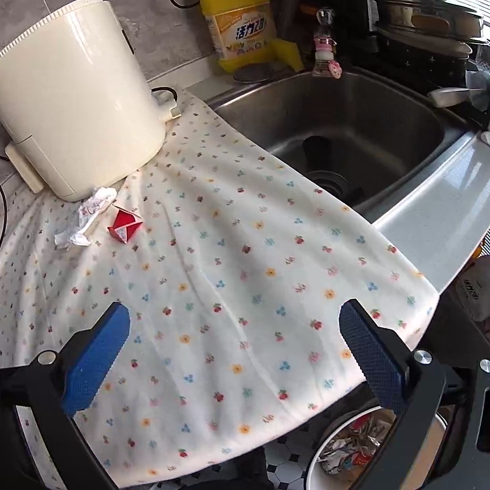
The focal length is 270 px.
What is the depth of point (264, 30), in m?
0.443
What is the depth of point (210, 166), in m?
0.312
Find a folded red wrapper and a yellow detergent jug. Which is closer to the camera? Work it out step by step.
Folded red wrapper: pixel (125, 225), depth ≈ 29.2 cm
Yellow detergent jug: pixel (238, 22), depth ≈ 41.1 cm
Comparison: 29.2 < 41.1
Closer to the camera: folded red wrapper
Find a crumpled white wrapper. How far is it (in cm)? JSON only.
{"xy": [87, 216], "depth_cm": 28.6}
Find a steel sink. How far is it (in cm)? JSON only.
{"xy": [342, 133], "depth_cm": 49.8}
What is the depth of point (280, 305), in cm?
19.6
